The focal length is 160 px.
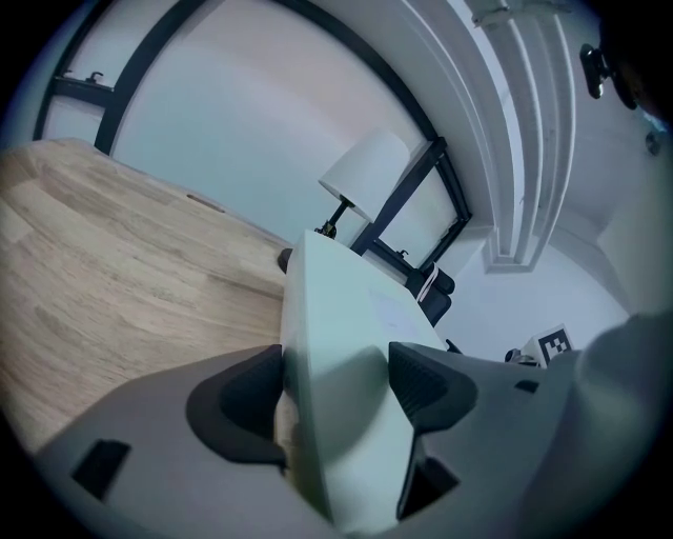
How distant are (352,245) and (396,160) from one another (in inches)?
31.14

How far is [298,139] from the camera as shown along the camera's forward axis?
2.042ft

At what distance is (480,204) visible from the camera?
1030 millimetres

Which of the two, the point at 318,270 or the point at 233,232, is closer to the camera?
the point at 318,270

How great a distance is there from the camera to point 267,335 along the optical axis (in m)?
0.201

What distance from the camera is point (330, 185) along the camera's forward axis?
274mm

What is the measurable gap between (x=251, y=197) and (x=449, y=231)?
65.89 inches

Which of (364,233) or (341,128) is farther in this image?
(364,233)

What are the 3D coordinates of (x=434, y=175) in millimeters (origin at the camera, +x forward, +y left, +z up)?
(957, -715, 698)

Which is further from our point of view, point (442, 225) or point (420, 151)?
point (442, 225)

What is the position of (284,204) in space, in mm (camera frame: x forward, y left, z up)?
(779, 278, 345)

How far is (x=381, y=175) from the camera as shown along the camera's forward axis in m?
0.268

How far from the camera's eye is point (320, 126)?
2.027ft

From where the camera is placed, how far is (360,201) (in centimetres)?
27.5

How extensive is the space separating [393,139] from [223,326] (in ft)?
1.362

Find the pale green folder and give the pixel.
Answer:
(347,317)

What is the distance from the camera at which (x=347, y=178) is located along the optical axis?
26.5cm

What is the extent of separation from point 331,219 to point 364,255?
81.3cm
